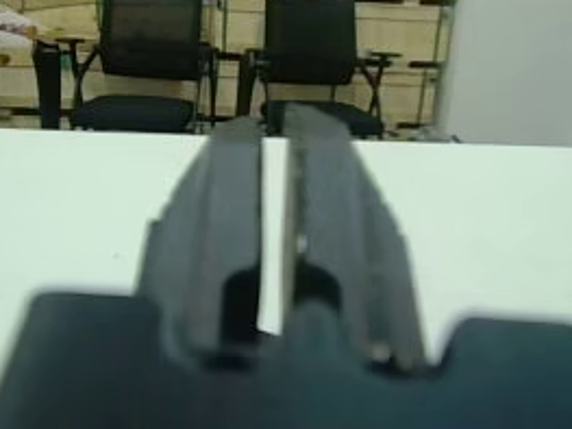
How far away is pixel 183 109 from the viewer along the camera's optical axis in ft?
8.728

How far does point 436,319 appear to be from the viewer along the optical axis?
1.066ft

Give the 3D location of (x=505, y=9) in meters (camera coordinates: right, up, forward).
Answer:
(0.975, 0.911, 2.850)

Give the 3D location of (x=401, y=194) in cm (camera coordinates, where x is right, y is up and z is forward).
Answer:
(9.4, 1.6, 53.0)

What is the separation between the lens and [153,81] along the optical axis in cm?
292.2

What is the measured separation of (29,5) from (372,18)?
5.290ft

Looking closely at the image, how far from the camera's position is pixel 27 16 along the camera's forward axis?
2.940 m

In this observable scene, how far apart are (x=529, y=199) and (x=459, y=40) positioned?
2520mm

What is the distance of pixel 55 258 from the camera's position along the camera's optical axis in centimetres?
38.7

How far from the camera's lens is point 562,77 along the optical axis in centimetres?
294.9

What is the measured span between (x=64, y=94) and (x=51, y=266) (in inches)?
104.53

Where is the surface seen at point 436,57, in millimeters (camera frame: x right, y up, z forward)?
(705, 739, 3016)

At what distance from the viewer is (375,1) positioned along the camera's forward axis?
2952mm

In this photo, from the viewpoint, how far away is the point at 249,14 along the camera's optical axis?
2.956m

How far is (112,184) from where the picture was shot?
53.3 cm

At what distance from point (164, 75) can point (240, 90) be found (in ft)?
1.151

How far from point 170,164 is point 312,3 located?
7.528ft
